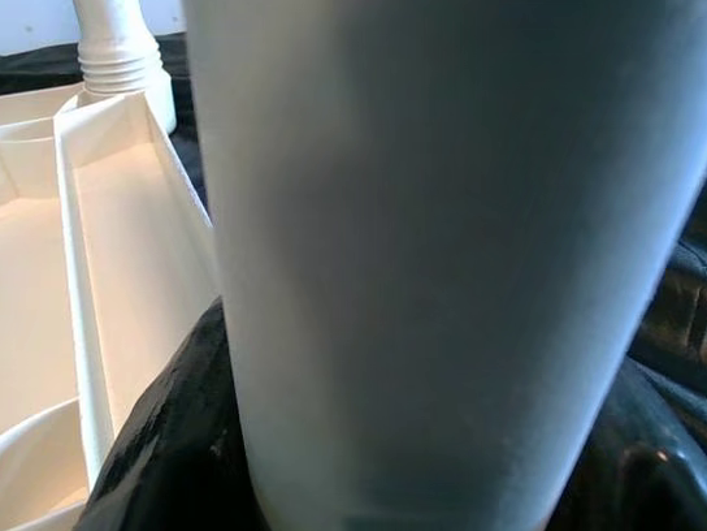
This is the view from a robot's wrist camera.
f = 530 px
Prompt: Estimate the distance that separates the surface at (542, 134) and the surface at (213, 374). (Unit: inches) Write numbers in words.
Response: two inches

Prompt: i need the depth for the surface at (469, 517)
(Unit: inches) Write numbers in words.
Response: two inches

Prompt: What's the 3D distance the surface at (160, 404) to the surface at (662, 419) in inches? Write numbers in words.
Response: two inches

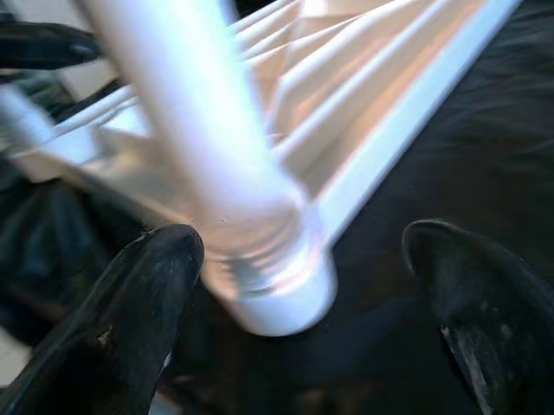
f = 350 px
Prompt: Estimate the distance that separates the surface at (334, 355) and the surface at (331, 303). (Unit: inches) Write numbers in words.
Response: one inch

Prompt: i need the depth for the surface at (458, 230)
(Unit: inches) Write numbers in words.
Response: three inches

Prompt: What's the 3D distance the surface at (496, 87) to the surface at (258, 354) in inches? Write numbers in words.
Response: nine inches

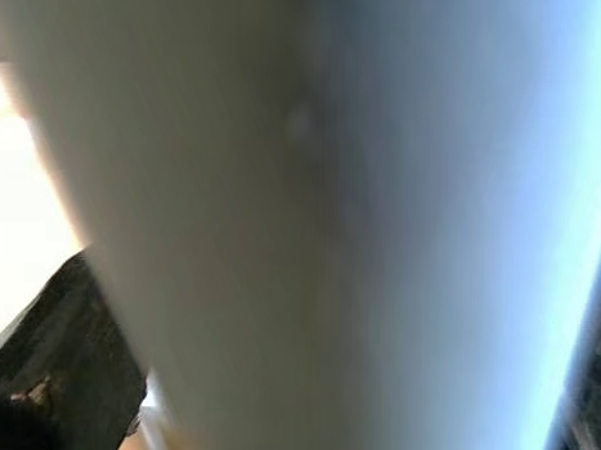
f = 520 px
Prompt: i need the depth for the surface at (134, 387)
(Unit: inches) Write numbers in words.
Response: three inches

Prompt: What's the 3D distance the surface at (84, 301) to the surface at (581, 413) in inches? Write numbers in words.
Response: three inches

